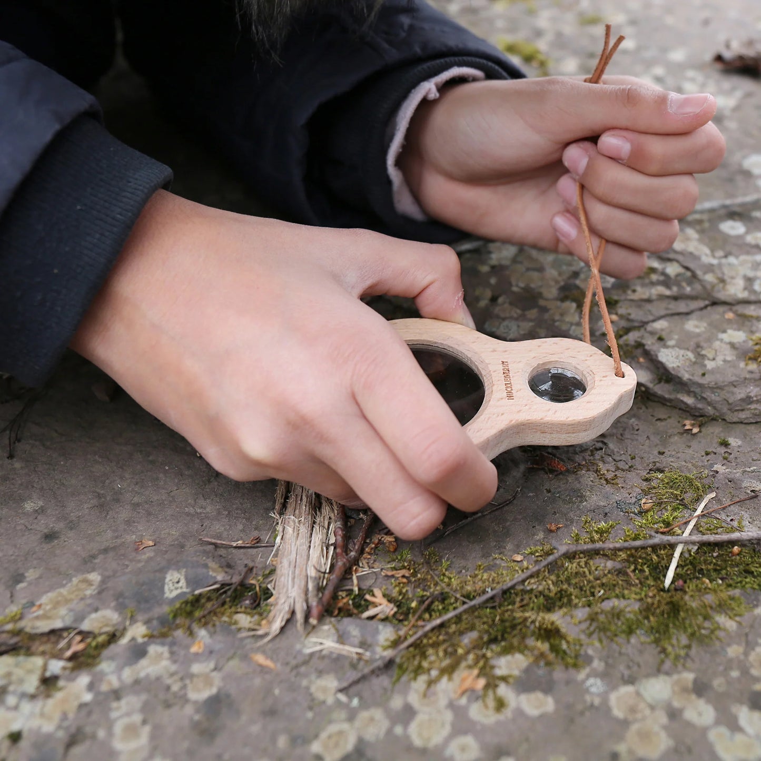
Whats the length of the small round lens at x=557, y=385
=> Approx. 1.9 cm
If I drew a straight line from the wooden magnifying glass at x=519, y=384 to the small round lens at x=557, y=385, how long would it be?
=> Approx. 1.4 cm
